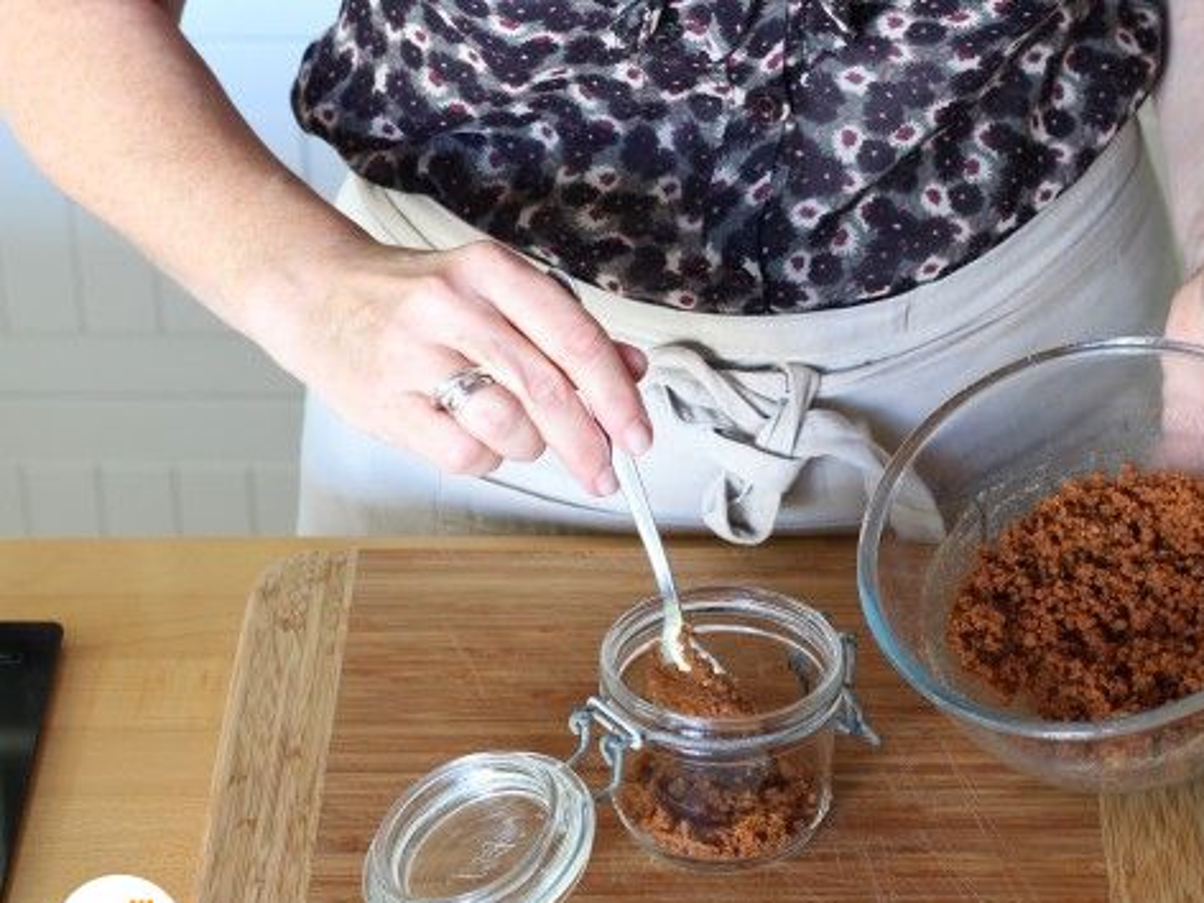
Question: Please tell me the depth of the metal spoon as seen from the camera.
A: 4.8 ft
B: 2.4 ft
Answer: A

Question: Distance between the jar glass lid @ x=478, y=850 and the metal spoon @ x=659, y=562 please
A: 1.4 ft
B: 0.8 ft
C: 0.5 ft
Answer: C

